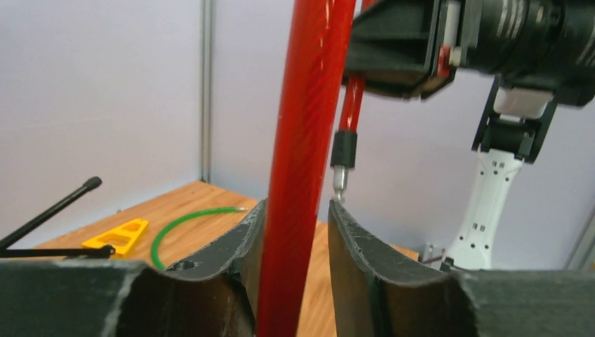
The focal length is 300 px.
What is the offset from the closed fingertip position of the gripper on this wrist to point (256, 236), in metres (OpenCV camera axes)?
(-0.014, 0.004, -0.051)

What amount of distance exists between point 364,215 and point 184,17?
0.729 m

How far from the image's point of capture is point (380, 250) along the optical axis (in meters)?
0.088

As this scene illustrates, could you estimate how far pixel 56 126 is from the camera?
0.604 meters

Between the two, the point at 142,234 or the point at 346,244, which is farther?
the point at 142,234

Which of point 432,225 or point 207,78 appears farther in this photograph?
point 207,78

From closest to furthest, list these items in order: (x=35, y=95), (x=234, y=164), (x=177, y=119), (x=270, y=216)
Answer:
1. (x=270, y=216)
2. (x=35, y=95)
3. (x=177, y=119)
4. (x=234, y=164)

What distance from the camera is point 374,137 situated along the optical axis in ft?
2.531

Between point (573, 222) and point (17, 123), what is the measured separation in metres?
1.117

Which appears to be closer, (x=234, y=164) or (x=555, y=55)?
(x=555, y=55)

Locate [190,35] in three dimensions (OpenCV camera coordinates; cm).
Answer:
(-31.6, -38.2, 84.6)

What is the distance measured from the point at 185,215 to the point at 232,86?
406 mm

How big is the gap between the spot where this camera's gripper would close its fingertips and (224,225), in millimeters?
647

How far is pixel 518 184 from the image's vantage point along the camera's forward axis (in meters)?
0.661

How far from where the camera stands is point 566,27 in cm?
19.0

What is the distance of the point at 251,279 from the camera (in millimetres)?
86

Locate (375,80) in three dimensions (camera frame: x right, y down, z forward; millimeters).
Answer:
(52, -65, 216)

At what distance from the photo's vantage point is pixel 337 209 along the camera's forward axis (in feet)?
0.425

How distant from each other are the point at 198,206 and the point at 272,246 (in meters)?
0.804

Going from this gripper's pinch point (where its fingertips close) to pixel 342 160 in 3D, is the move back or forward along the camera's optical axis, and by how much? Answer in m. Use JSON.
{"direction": "forward", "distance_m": 0.054}

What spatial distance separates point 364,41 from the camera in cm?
19.9

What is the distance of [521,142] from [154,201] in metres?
0.839

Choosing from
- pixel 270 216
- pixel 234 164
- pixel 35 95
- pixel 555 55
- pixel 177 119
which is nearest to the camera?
pixel 270 216

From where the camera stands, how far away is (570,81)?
0.212 m

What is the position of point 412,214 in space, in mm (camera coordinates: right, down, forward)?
(284, 111, 782)

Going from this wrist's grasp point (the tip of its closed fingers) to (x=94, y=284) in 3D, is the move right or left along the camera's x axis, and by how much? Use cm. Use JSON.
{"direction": "left", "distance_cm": 2.2}
